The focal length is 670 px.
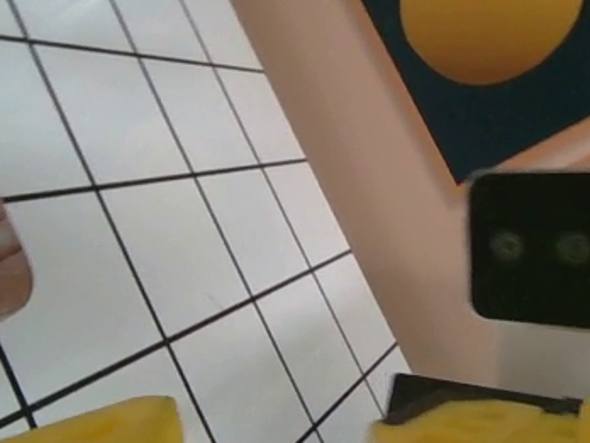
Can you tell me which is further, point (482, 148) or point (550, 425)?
point (482, 148)

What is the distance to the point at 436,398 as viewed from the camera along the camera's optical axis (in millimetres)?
154

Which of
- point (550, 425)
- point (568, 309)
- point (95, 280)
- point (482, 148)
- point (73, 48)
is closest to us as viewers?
point (550, 425)

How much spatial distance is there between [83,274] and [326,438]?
0.22 meters

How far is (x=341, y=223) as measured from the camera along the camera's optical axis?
682 millimetres

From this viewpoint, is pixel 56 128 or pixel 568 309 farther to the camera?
pixel 56 128

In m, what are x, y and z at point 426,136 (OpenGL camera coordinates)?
(0.135, 0.087, -0.674)

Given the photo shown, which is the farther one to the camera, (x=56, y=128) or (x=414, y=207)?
(x=414, y=207)

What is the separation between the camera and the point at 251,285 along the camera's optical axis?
19.69 inches

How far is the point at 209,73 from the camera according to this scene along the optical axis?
1.920 feet

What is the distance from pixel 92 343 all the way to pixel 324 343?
0.23 metres

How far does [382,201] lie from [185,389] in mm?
360

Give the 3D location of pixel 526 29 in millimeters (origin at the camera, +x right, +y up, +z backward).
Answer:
(222, 184, -616)

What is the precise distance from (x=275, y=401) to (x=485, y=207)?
317 mm

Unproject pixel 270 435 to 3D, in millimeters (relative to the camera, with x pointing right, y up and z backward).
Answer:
(-15, -136, -442)

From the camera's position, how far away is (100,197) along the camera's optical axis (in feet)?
1.35

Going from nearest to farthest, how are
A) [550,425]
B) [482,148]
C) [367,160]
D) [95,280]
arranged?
1. [550,425]
2. [95,280]
3. [482,148]
4. [367,160]

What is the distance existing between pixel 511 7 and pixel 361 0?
155 mm

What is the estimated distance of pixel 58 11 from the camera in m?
0.46

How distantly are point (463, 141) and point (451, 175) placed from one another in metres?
0.04

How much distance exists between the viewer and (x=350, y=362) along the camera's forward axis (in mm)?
566

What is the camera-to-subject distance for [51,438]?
83 millimetres

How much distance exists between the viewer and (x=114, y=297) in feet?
1.27
